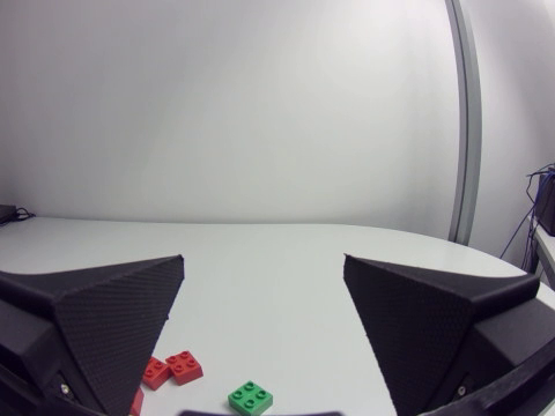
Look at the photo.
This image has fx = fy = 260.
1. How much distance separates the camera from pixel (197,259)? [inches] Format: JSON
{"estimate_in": 21.4}
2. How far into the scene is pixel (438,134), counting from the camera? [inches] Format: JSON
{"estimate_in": 30.2}
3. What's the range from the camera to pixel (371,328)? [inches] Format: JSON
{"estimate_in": 3.5}
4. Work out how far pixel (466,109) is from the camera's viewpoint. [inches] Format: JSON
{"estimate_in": 20.8}
